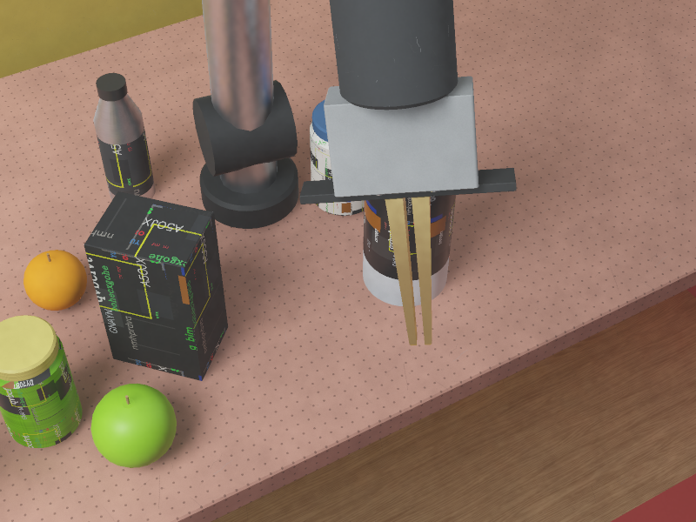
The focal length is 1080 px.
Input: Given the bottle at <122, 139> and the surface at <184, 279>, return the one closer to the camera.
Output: Looking at the bottle at <122, 139> and the surface at <184, 279>, what sits nearer the lens is the surface at <184, 279>.
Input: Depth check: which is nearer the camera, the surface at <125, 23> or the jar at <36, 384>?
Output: Weighing the surface at <125, 23> against the jar at <36, 384> for camera distance, the nearer is the jar at <36, 384>.
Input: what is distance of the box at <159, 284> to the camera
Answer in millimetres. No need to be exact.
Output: From the viewpoint of this photo, the box at <159, 284> is 937 mm away.
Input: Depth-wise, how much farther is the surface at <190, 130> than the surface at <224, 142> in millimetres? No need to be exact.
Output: Along the viewing axis, the surface at <190, 130> lies beyond the surface at <224, 142> by 194 mm.
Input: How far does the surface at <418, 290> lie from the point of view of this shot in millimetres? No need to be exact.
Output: The distance from the camera to the surface at <418, 290> is 1079 mm.
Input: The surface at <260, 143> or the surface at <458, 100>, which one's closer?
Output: Between the surface at <458, 100> and the surface at <260, 143>, the lens is nearest to the surface at <458, 100>.
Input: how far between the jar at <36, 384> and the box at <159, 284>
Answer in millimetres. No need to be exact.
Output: From the jar at <36, 384> to the box at <159, 284> it is 133 mm.
